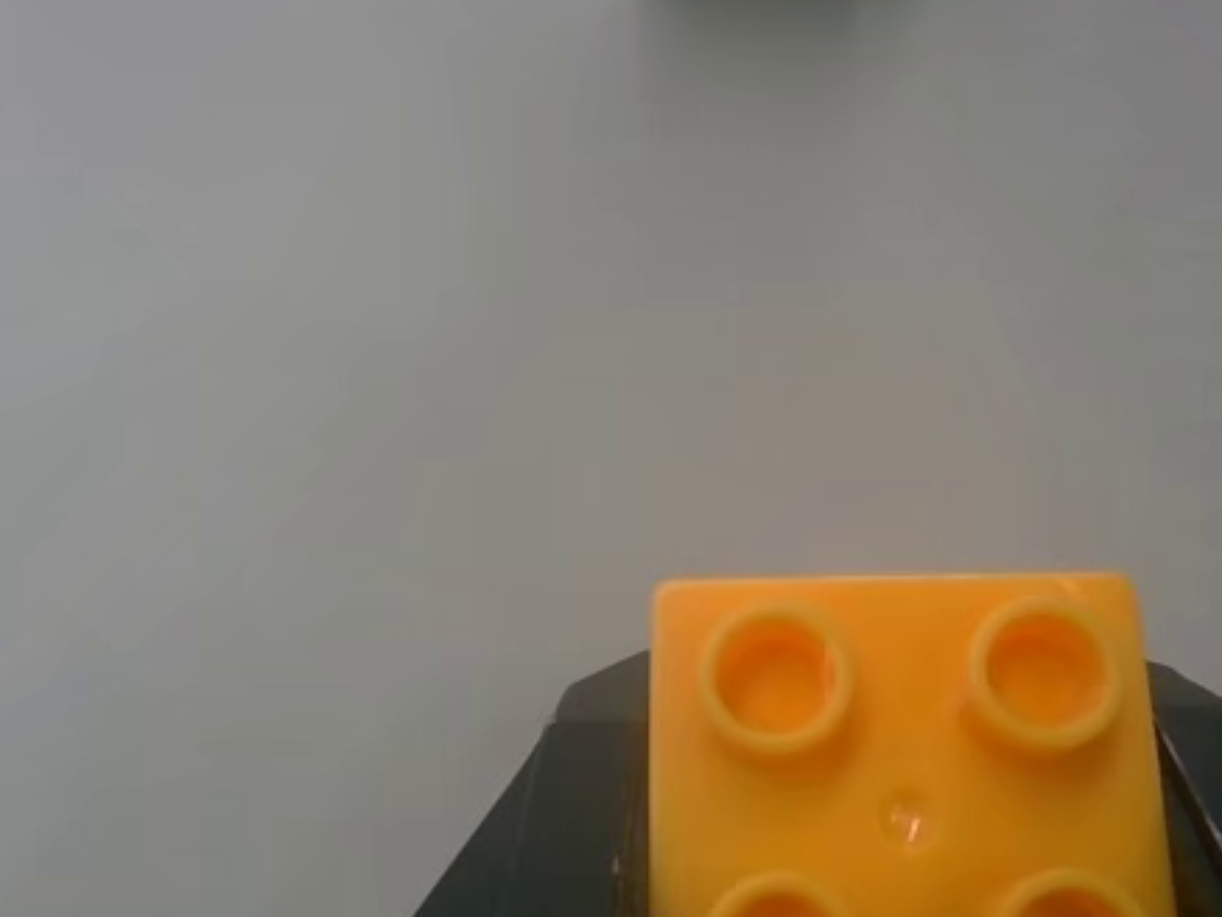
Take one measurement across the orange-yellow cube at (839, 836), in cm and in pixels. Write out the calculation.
Actual span ≈ 3.3 cm
Edges: (650, 838), (1165, 834)
Span in pixels = √((1165 - 650)² + (838 - 834)²) = 515 px
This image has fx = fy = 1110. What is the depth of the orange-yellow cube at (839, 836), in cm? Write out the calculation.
Depth = focal length × actual span / span in pixels = 1110 × 3.3 / 515 = 7.1 cm
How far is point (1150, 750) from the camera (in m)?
0.07
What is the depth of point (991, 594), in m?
0.07
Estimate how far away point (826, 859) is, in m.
0.07
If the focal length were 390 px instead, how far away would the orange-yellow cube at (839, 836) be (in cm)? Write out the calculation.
Depth = focal length × actual span / span in pixels = 390 × 3.3 / 515 = 2.5 cm
